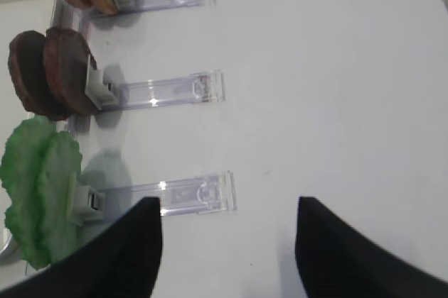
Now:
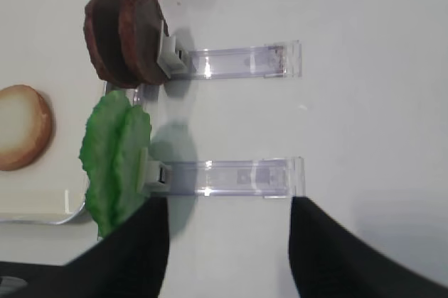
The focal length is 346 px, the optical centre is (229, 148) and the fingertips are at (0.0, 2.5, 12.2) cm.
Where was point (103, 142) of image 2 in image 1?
[24, 162]
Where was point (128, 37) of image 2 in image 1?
[52, 68]
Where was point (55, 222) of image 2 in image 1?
out of view
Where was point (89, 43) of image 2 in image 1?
[14, 76]
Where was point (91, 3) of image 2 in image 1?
[15, 40]
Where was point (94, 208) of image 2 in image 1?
[16, 226]
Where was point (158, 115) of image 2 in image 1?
[89, 145]
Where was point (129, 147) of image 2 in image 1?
[53, 169]
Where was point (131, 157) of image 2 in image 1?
[58, 181]
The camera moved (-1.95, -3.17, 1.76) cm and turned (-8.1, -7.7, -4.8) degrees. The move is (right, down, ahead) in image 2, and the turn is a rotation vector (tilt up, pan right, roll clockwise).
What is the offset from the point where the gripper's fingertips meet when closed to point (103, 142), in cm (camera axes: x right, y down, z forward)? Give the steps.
In image 1: (24, 162)
Lens distortion: small
Without the rotation = (24, 162) rotated by (8.1, 7.7, 4.8) degrees = (83, 99)
Parallax in y = 99 - 142 = -43 px
Pixels from centre = 99 - 148 = -49 px
Depth = (focal length × move down - pixels from centre × move ahead) / parallax = (346 × (-3.17) - (-49) × 1.76) / (-43) = (-1096.82 - (-86.24)) / (-43) = -1010.58 / (-43) = 23.5 cm
Right of the camera = (x - centre x) × depth / focal length = (103 - 229) × 23.5 / 346 = -8.6 cm
Down from the camera = (y - centre y) × depth / focal length = (142 - 148) × 23.5 / 346 = -0.4 cm
Offset = (right, down, depth) - fingertips = (-8.6, -0.4, 23.5) - (0.0, 2.5, 12.2) = (-8.6, -2.9, 11.3) cm
Between the fingers? no
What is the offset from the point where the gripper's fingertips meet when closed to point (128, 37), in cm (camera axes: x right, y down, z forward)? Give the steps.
In image 1: (52, 68)
Lens distortion: small
Without the rotation = (52, 68) rotated by (8.1, 7.7, 4.8) degrees = (110, 8)
Parallax in y = 8 - 37 = -29 px
Pixels from centre = 8 - 148 = -140 px
Depth = (focal length × move down - pixels from centre × move ahead) / parallax = (346 × (-3.17) - (-140) × 1.76) / (-29) = (-1096.82 - (-246.4)) / (-29) = -850.42 / (-29) = 29.3 cm
Right of the camera = (x - centre x) × depth / focal length = (128 - 229) × 29.3 / 346 = -8.6 cm
Down from the camera = (y - centre y) × depth / focal length = (37 - 148) × 29.3 / 346 = -9.4 cm
Offset = (right, down, depth) - fingertips = (-8.6, -9.4, 29.3) - (0.0, 2.5, 12.2) = (-8.6, -11.9, 17.1) cm
Between the fingers? no
